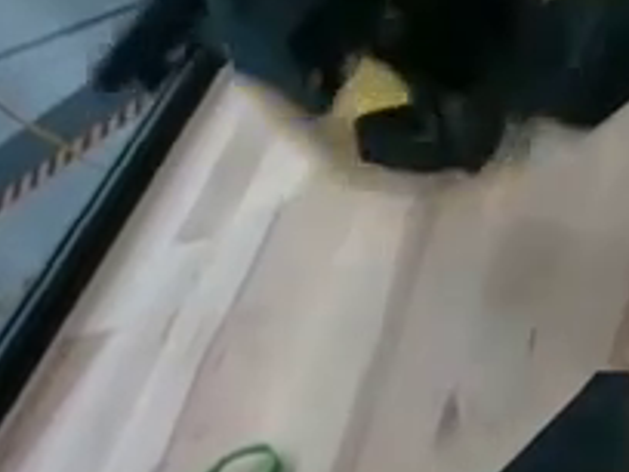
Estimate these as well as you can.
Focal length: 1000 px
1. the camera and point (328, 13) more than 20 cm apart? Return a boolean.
True
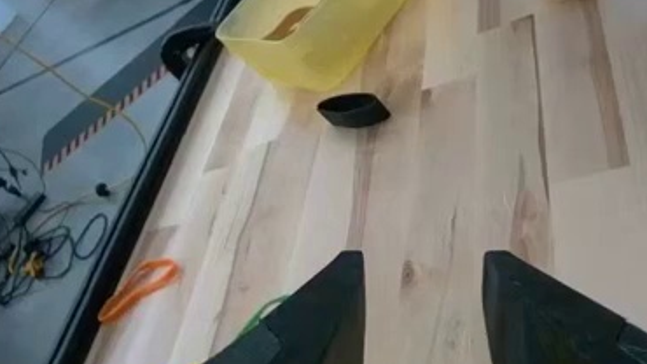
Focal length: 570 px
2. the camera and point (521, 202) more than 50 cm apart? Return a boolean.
False
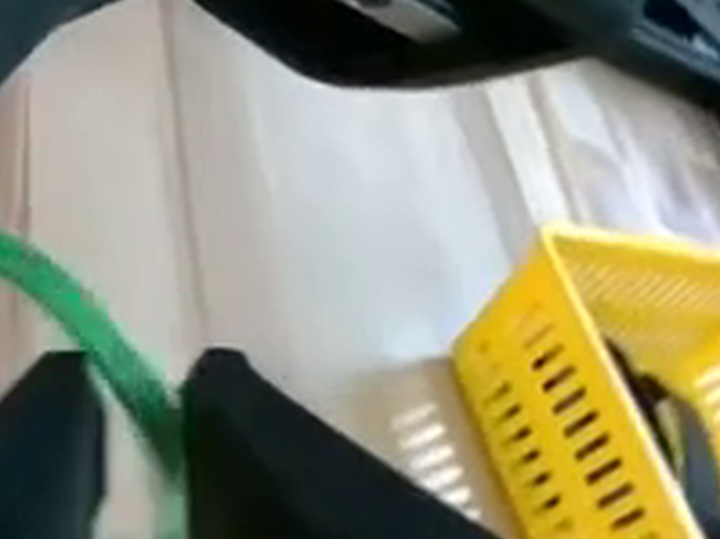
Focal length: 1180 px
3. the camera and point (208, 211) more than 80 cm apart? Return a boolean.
False
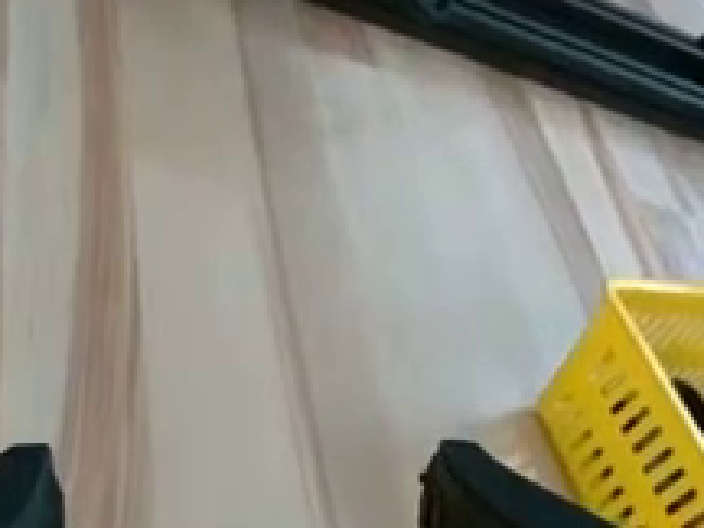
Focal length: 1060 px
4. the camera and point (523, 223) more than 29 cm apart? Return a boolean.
True
